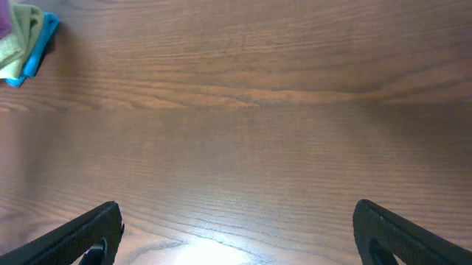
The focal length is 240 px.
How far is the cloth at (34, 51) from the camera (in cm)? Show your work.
True span ~ 16.4 cm
Edge pixels: (15, 86), (55, 16)
Span in pixels = sqrt((55 - 15)**2 + (86 - 16)**2) = 81 px
Distance from the camera = focal length * true span / span in pixels = 240 * 16.4 / 81 = 48.6 cm
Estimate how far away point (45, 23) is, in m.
0.47
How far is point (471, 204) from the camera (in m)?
0.22
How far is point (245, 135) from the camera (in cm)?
30.9
